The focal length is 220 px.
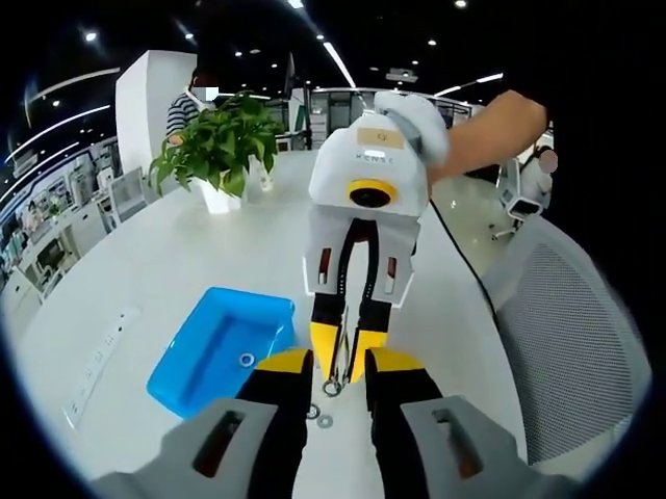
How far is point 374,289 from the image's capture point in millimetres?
153

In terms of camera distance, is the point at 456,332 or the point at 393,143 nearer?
the point at 393,143

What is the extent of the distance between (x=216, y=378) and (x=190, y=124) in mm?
635

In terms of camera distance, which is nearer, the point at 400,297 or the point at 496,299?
the point at 400,297

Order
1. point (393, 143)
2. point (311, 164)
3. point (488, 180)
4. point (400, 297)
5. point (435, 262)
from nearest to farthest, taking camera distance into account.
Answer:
point (393, 143)
point (400, 297)
point (435, 262)
point (311, 164)
point (488, 180)

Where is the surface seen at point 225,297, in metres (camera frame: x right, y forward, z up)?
(-0.145, 0.253, -0.061)

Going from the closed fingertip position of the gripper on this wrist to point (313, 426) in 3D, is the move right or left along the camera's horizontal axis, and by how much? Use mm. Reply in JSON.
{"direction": "left", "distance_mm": 26}

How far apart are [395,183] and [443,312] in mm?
251

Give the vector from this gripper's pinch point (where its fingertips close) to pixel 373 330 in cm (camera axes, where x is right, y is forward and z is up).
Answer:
(2.1, 3.0, 0.3)

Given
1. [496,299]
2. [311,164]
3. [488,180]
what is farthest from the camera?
[488,180]

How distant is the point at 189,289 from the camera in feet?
1.04

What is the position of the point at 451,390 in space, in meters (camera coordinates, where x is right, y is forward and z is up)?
(0.127, 0.184, -0.156)

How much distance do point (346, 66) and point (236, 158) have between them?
17.446 ft

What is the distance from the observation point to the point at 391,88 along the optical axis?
4721 mm

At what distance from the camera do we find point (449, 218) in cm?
237.4

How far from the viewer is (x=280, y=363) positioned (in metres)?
0.09

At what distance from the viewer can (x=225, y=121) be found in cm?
45.1

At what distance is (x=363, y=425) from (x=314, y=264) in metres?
0.17

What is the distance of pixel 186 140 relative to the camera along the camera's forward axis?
402mm

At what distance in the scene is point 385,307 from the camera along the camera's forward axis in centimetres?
14.9

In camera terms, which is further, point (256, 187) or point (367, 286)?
point (256, 187)

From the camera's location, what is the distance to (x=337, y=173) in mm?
107

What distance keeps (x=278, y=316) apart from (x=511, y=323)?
1.127 ft

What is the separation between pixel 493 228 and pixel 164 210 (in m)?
3.02

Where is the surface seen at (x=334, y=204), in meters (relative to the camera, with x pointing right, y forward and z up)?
(-0.002, 0.138, 0.029)

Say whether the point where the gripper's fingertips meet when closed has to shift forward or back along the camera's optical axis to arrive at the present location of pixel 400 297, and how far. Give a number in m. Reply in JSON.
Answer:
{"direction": "forward", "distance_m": 0.035}

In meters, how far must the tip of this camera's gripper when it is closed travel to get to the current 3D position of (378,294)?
0.05
